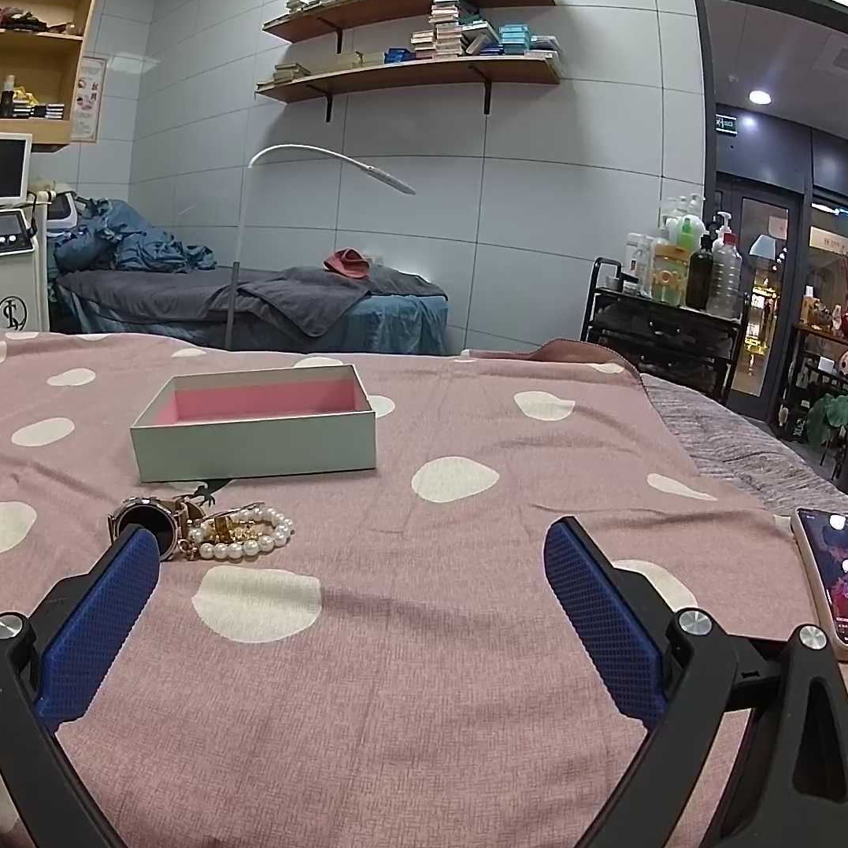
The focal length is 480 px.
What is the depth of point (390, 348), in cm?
122.0
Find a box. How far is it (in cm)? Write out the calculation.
Pixel: (268, 422)
Opposite edges: (130, 431), (374, 416)
Span in the image = √((374 - 130)² + (431 - 416)²) = 244 px
Real span ≈ 19.6 cm
Distance from the camera = focal length × real span / span in the image = 480 × 19.6 / 244 = 38.6 cm
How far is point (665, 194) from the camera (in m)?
1.129
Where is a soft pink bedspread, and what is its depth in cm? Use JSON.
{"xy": [342, 703], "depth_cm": 16.7}
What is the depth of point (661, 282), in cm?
83.0
